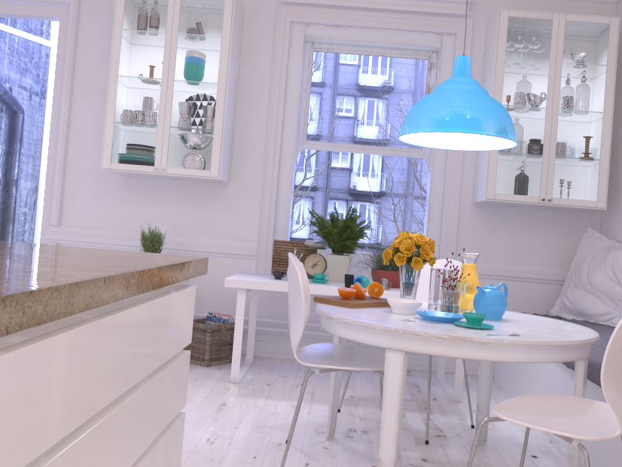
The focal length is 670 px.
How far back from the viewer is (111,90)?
4.58 m

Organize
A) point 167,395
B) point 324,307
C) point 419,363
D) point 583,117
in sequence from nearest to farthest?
1. point 167,395
2. point 324,307
3. point 583,117
4. point 419,363

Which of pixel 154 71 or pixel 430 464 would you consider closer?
pixel 430 464

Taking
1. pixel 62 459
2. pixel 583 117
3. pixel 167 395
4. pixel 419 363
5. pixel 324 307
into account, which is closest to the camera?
pixel 62 459

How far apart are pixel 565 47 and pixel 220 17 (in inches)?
92.7

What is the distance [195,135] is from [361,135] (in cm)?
127

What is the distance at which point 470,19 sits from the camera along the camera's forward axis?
4.85 m

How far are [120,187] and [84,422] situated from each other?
4120 millimetres

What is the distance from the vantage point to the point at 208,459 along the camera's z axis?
2677 millimetres

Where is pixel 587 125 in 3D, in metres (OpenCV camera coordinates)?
(1.87, -0.73, 4.44)

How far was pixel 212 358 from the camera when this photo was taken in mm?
4422

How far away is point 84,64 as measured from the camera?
499cm

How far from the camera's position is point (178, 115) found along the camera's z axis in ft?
15.0

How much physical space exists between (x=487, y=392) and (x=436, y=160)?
2164 millimetres

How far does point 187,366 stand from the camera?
5.48 ft

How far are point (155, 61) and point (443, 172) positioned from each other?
2.20 meters

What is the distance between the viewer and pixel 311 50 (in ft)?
16.6

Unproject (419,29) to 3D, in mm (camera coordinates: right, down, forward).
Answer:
(804, -1506, 4886)

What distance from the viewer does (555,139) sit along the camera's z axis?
4.45m

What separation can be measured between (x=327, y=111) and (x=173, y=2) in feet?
4.43

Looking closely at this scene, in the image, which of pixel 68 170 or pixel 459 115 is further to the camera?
pixel 68 170

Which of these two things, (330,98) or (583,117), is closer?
(583,117)

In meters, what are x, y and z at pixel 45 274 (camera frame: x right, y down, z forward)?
(-0.39, 0.06, 0.99)
